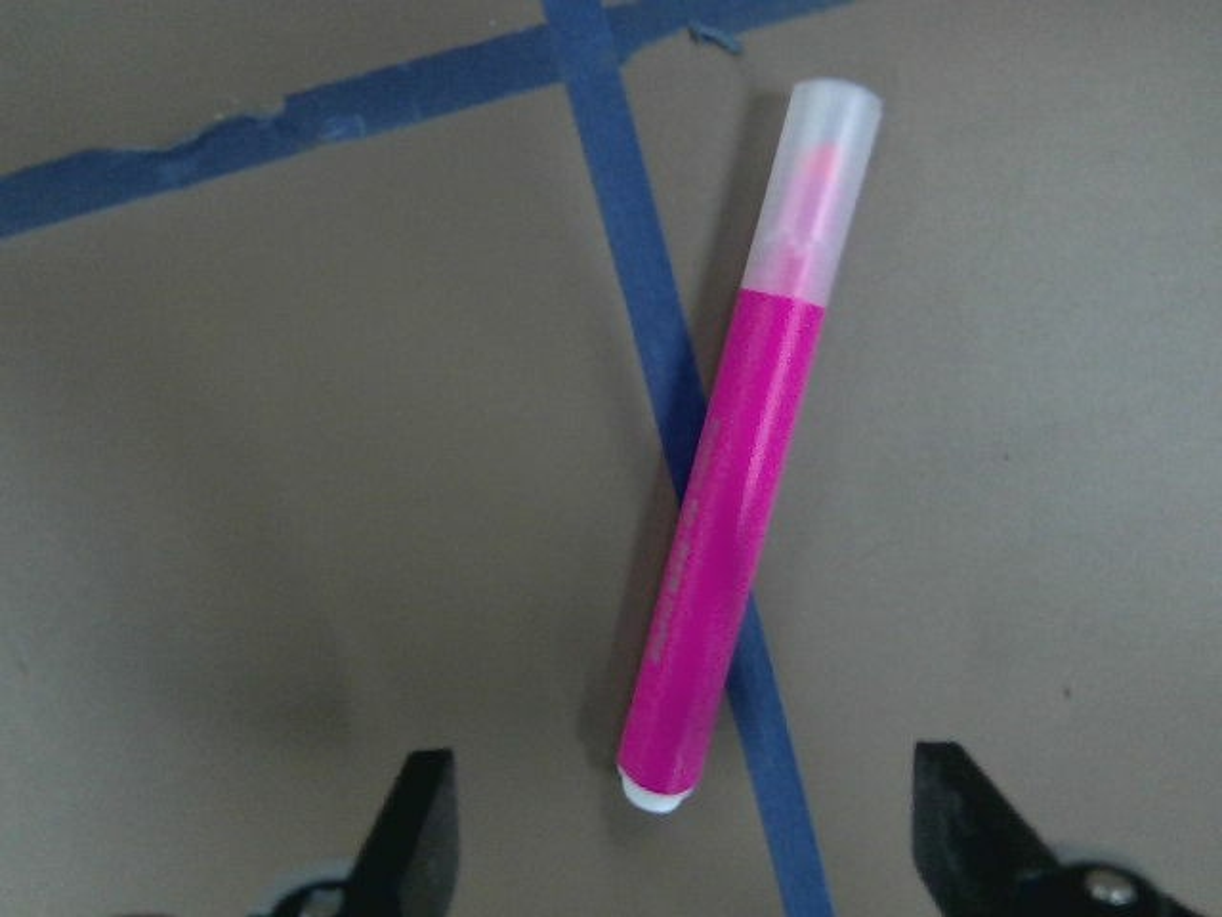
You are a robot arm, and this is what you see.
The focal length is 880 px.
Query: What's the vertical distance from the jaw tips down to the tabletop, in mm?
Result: The fingertips are 18 millimeters off the tabletop.
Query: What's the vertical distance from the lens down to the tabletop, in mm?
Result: The camera is 163 millimeters above the tabletop.
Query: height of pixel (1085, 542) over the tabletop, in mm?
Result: Measured up from the tabletop, pixel (1085, 542) is at 0 millimeters.
